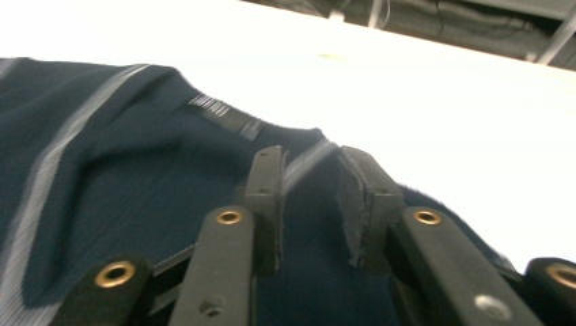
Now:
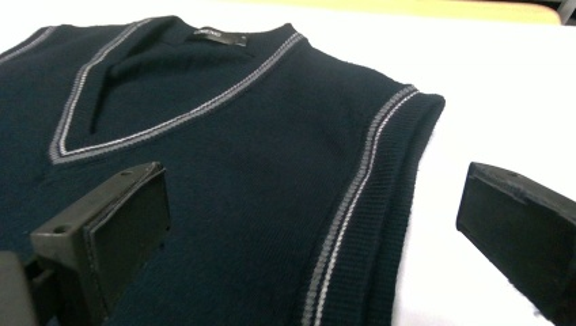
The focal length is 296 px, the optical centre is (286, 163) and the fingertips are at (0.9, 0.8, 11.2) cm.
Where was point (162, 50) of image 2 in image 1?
[148, 126]
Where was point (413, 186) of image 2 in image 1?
out of view
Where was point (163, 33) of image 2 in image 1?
[156, 88]
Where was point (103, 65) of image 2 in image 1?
[77, 146]
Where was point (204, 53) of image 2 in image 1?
[198, 139]
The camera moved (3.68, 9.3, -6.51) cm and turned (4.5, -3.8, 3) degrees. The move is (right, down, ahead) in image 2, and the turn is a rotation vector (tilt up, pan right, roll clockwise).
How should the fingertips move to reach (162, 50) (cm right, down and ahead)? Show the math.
In image 1: (148, 126)
Lens distortion: small
With the camera's turn undone = (148, 126) rotated by (-4.5, 3.8, -3) degrees = (171, 157)
Shift in y = 157 - 50 = 107 px
Pixels from centre = 157 - 163 = -6 px
Depth = (focal length * move down - pixels from centre * move ahead) / shift = (296 * 9.3 - (-6) * (-6.51)) / 107 = (2752.8 - 39.06) / 107 = 2713.74 / 107 = 25.4 cm
Right of the camera = (x - centre x) * depth / focal length = (162 - 286) * 25.4 / 296 = -10.6 cm
Down from the camera = (y - centre y) * depth / focal length = (50 - 163) * 25.4 / 296 = -9.7 cm
From the fingertips = (right, down, depth) - fingertips = (-10.6, -9.7, 25.4) - (0.9, 0.8, 11.2) = (-11.5, -10.5, 14.2) cm
Is that point where the fingertips would close? no
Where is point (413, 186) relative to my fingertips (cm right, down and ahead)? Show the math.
In image 1: out of view, so can't triangulate
Estimated depth ~ 15.6 cm
Right of the camera = (x - centre x) * depth / focal length = (413 - 286) * 15.6 / 296 = 6.7 cm
Down from the camera = (y - centre y) * depth / focal length = (186 - 163) * 15.6 / 296 = 1.2 cm
From the fingertips = (right, down, depth) - fingertips = (6.7, 1.2, 15.6) - (0.9, 0.8, 11.2) = (5.8, 0.4, 4.4) cm
Is that point where the fingertips would close? no
